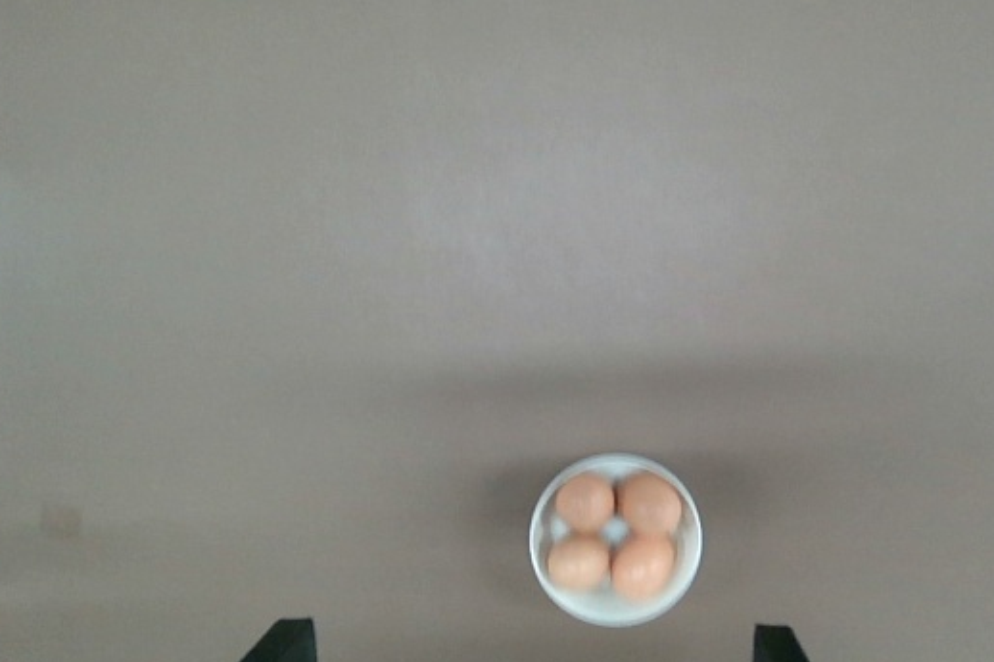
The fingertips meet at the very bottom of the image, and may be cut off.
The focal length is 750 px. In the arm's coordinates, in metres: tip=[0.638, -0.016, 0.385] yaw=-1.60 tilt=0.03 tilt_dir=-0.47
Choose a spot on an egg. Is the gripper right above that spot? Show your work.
Egg: pixel (651, 505)
Spot straight below the gripper: (565, 400)
Error right in the image ≈ 0.059 m
Error up in the image ≈ -0.067 m
Image right, in the arm's axes = (cos(yaw), sin(yaw)) = (cos(-1.60), sin(-1.60)) = (-0.029, -1.000)
Image up, in the arm's axes = (-sin(yaw), cos(yaw)) = (1.000, -0.029)
Move = error right × image right + error up × image up = 0.059 × (-0.029, -1.000) + (-0.067) × (1.000, -0.029) = (-0.069, -0.057) m
Target = tip + move = (0.638, -0.016) + (-0.069, -0.057) = (0.569, -0.073) m
Length of the move = √((-0.069)² + (-0.057)²) = 0.089 m
Lined up (within 0.02 m)? 0.089 ≥ 0.02, so no
